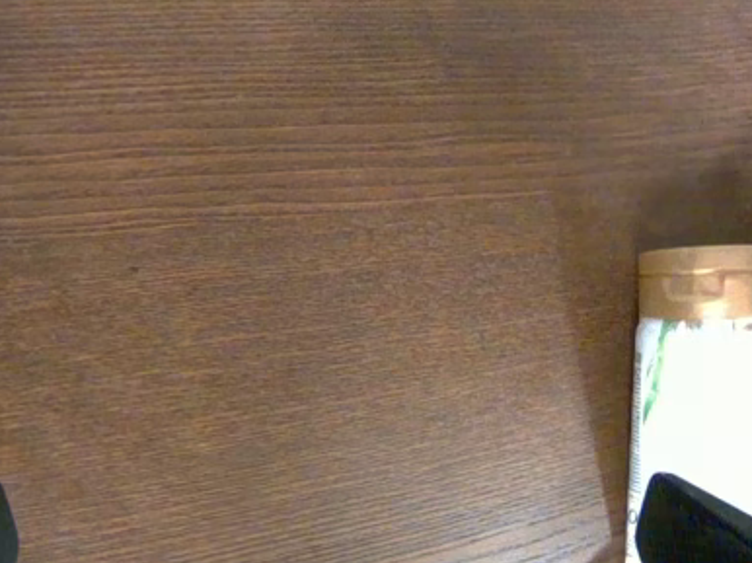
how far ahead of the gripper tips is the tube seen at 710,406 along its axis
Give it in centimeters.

The gripper's remaining advance to be level with the tube seen at 710,406 is 11.8 cm.

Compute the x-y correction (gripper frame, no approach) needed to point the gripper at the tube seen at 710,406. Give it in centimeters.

The in-plane displacement from the gripper axis to the tube seen at 710,406 amounts to 14.0 cm to the right and 6.7 cm down.

